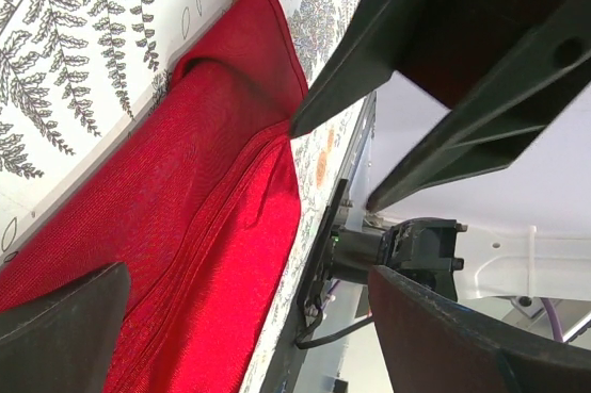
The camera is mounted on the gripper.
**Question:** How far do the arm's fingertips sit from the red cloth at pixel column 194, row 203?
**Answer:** 53 mm.

